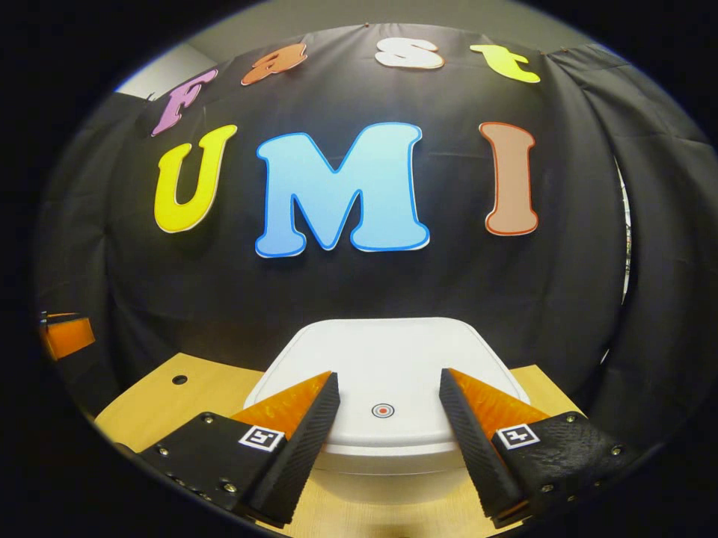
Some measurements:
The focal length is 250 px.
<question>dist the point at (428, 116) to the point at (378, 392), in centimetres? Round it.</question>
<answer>54 cm</answer>
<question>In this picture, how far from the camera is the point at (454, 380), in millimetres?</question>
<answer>125 mm</answer>
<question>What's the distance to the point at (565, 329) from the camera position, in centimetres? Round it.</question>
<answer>43 cm</answer>
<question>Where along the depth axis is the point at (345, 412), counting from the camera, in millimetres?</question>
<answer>129 mm</answer>
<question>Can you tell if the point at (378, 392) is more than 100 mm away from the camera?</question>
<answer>Yes</answer>
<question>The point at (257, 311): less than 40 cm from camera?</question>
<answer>No</answer>
